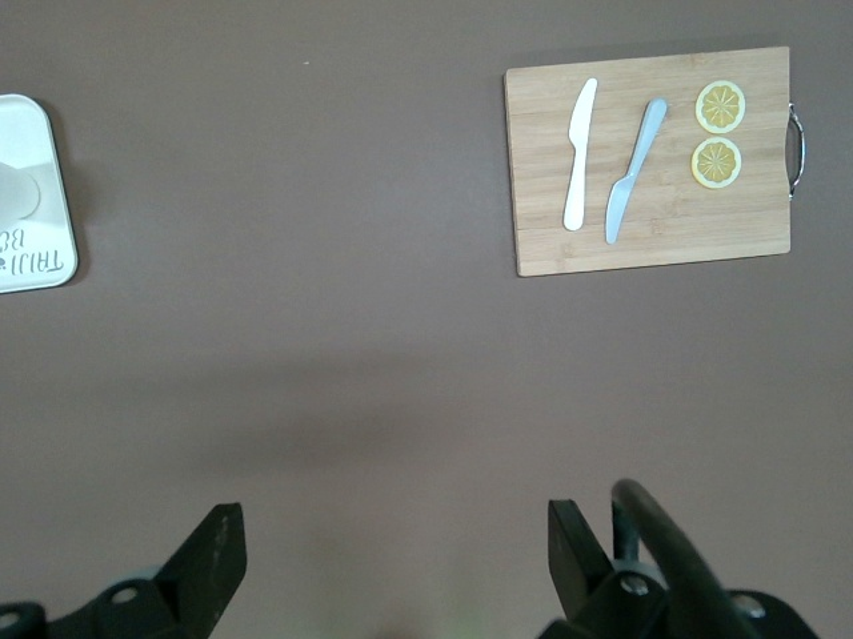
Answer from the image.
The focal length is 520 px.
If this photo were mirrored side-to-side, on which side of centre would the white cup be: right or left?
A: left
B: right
B: right
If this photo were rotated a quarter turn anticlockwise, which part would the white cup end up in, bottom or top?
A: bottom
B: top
A: bottom
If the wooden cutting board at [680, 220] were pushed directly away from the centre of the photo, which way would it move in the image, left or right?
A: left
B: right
B: right
